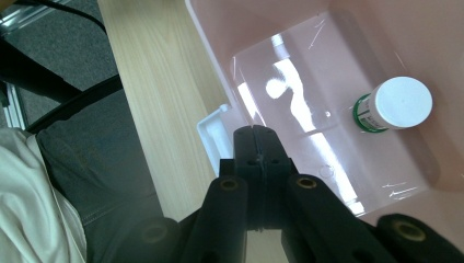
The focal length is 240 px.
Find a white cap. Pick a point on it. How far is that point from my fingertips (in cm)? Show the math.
Where the fingertips would meet: at (250, 145), depth ≈ 11.2 cm
White cap: at (399, 101), depth ≈ 18.2 cm
Ahead = object depth - fingertip depth = 18.2 - 11.2 = 7.0 cm
Right of the fingertips ≈ 12.1 cm
Down from the fingertips ≈ -2.9 cm
Distance = √(ahead² + right² + down²) = √(7.0² + 12.1² + (-2.9)²) = 14.3 cm
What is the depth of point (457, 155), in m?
0.22
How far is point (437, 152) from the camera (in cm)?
22.4
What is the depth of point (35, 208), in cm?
30.7
